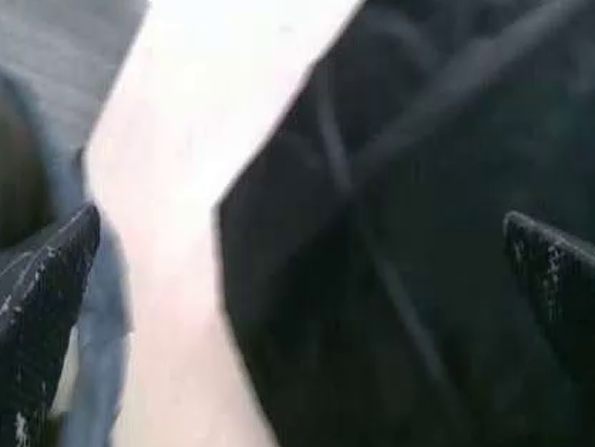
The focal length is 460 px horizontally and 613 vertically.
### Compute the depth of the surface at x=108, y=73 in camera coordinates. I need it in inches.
43.4 in

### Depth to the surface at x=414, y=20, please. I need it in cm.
27.0 cm

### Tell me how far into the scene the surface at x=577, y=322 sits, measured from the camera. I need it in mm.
99 mm

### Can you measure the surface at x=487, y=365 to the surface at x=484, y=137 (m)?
0.081 m

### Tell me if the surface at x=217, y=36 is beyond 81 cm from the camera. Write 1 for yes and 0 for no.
0

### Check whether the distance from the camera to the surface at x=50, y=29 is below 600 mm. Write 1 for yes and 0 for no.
0

